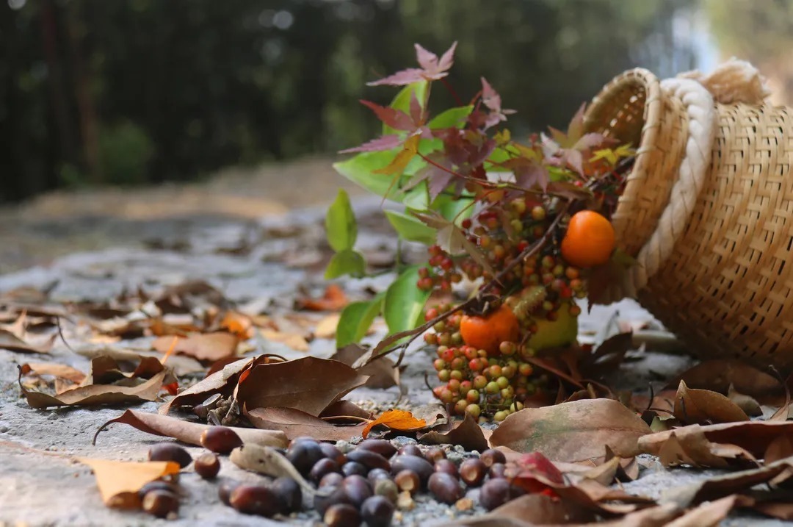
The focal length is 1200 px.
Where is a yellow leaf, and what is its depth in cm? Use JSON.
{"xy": [126, 478], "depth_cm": 44.0}
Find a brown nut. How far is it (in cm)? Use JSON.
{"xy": [255, 500], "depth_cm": 43.0}
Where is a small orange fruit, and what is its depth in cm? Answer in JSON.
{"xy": [490, 329], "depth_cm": 55.4}
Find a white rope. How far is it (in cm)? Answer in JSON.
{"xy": [683, 183], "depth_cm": 55.4}
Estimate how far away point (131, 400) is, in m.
0.574
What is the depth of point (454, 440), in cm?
50.6
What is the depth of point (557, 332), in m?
0.590
